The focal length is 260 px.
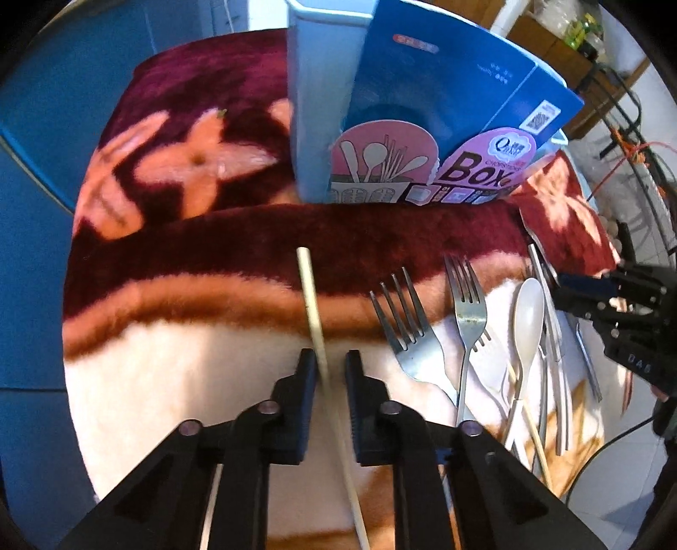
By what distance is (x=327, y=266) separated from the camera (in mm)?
135

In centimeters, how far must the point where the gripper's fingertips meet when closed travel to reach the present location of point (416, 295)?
5.6

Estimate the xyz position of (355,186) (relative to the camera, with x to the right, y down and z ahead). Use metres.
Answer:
(0.012, -0.055, 0.133)

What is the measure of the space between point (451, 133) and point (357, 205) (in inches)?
2.78

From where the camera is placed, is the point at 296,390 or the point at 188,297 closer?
the point at 296,390

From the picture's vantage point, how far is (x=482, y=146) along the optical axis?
9.8cm

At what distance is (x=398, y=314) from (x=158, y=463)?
0.407 feet

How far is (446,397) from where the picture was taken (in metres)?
0.13

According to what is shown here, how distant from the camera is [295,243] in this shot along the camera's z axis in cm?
13.5

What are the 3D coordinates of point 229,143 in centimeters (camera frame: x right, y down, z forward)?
(-7.2, -10.2, 15.3)

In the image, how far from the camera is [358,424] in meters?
0.07

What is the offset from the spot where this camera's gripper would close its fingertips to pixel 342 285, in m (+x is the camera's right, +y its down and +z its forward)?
(0.005, -0.037, 0.003)

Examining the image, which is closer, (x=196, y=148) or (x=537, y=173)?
(x=196, y=148)

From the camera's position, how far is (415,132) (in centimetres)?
9.1

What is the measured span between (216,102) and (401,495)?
0.26m

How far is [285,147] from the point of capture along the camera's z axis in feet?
0.53

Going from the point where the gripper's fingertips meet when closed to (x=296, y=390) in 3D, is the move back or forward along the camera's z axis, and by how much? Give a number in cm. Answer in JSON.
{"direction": "back", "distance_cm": 4.0}

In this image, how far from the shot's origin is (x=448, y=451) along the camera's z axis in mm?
63

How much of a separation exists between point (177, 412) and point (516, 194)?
0.30 metres

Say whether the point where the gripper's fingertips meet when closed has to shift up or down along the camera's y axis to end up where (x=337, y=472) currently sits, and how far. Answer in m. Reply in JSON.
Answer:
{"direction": "down", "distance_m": 0.059}

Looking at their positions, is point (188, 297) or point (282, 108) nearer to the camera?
point (188, 297)

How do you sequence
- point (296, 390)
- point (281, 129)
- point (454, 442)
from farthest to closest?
point (281, 129), point (296, 390), point (454, 442)

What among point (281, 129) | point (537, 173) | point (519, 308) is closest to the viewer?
point (519, 308)

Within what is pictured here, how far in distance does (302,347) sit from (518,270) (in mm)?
155

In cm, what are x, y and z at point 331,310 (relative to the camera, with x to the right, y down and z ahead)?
(-0.1, 1.1, 13.0)

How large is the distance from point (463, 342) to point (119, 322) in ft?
0.64

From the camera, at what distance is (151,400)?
0.11 meters
